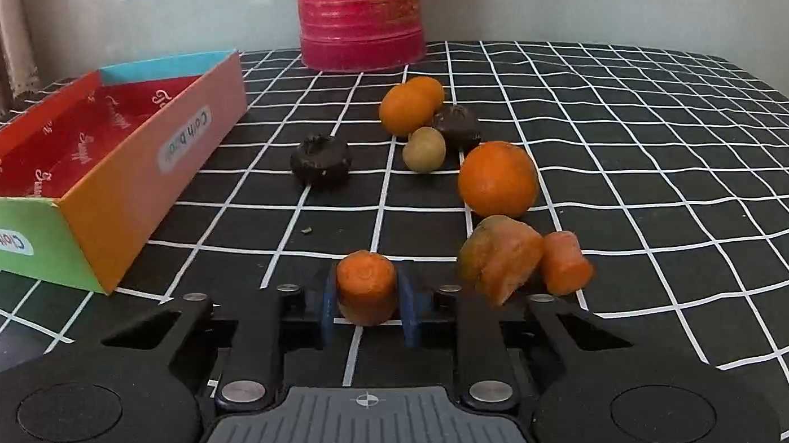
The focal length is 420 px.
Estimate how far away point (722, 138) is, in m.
0.258
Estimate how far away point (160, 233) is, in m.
0.216
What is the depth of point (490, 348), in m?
0.069
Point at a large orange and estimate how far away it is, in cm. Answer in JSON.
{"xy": [498, 177], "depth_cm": 19.1}
